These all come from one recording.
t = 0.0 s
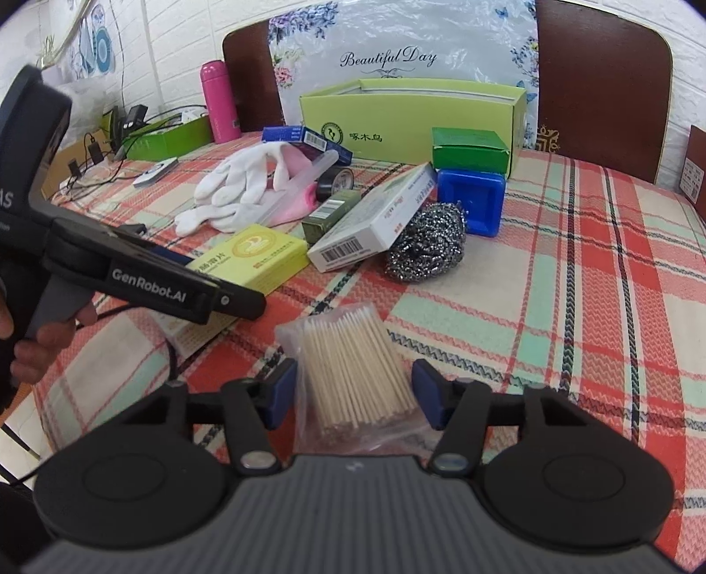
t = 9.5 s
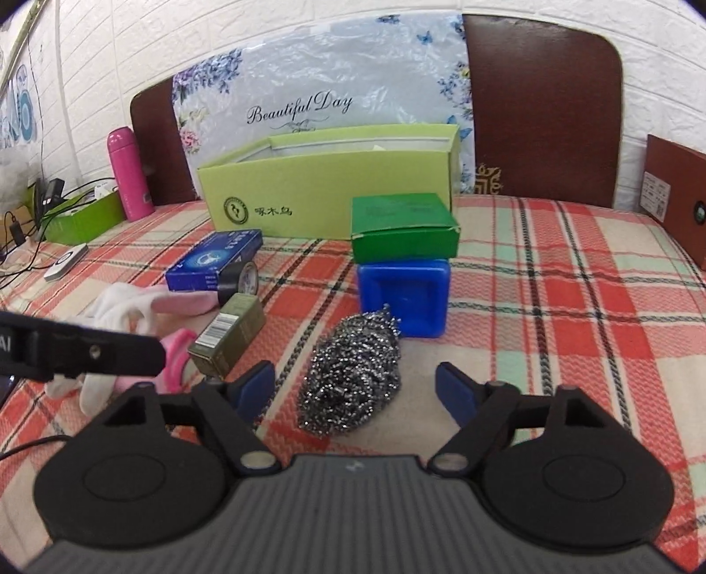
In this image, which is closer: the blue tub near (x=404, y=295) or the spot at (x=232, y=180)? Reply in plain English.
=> The blue tub near (x=404, y=295).
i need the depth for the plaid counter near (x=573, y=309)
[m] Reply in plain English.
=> The depth is 0.202 metres.
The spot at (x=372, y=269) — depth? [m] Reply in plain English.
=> Around 0.185 metres.
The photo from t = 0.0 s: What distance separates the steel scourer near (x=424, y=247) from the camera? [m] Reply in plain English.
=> I'd say 0.210 metres.
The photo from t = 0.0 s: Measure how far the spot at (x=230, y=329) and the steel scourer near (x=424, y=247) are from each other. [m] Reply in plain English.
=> About 0.138 metres apart.
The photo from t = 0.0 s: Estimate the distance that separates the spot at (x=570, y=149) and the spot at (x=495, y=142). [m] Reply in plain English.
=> ~0.273 metres
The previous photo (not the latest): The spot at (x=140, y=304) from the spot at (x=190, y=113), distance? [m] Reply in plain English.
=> It's about 0.780 metres.
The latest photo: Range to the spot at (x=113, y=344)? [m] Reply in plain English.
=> It's 0.097 metres away.
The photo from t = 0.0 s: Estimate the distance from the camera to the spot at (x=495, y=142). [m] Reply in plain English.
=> Close to 0.227 metres.
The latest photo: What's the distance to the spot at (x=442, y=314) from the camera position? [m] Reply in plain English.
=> The camera is 0.195 metres from the spot at (x=442, y=314).
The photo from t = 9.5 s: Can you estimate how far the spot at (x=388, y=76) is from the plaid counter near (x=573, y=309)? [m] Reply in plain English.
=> It comes to 0.344 metres.
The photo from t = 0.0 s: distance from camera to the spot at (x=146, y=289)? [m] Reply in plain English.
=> It's about 0.116 metres away.
